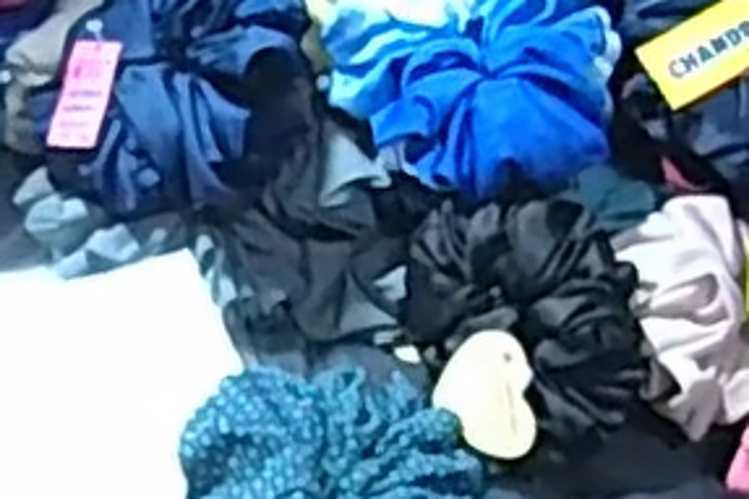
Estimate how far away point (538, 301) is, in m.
0.578
